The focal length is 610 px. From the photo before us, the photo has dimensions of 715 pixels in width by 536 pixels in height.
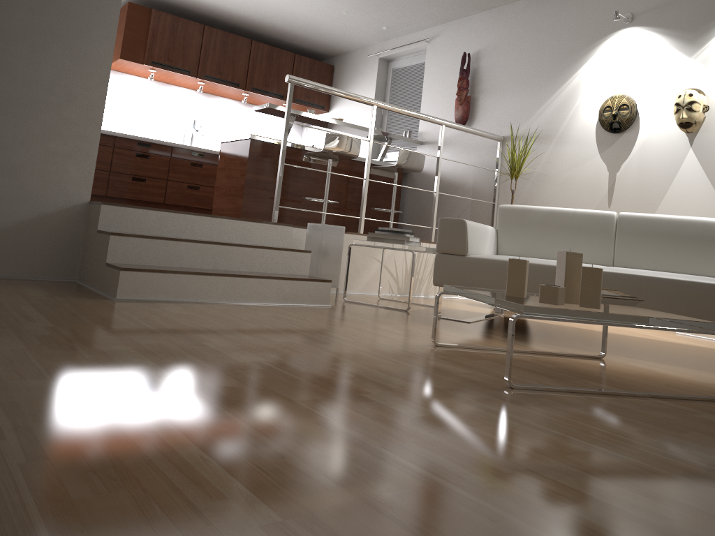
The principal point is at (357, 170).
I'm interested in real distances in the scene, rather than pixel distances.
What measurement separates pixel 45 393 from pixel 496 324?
8.97 feet

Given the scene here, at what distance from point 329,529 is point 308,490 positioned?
4.9 inches

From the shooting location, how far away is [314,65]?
7.97 meters

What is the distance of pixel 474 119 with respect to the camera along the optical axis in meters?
6.00

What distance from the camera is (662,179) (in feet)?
14.5

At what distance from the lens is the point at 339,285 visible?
450 centimetres

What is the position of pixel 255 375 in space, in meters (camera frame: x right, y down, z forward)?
(-0.28, 0.55, 1.65)

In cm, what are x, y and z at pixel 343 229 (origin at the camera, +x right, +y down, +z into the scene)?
(-10, 40, 414)

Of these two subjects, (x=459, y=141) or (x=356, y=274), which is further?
(x=459, y=141)

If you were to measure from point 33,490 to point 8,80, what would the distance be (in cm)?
293

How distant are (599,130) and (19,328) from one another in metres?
4.30

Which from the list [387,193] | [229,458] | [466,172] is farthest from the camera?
[387,193]

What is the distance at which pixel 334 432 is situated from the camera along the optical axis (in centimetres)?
124

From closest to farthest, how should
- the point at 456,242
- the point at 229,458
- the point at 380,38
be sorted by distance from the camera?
the point at 229,458, the point at 456,242, the point at 380,38

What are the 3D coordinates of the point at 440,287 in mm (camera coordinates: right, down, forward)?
(485, 686, 3585)

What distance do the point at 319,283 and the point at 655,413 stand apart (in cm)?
207

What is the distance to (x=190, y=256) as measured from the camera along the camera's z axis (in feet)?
10.8

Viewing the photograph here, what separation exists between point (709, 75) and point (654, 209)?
101cm

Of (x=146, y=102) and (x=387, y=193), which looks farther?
(x=146, y=102)

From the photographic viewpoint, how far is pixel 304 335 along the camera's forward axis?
2.41 metres

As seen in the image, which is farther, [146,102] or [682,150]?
[146,102]

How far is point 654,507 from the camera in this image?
3.36 feet

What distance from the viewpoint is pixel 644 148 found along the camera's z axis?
4.57 m
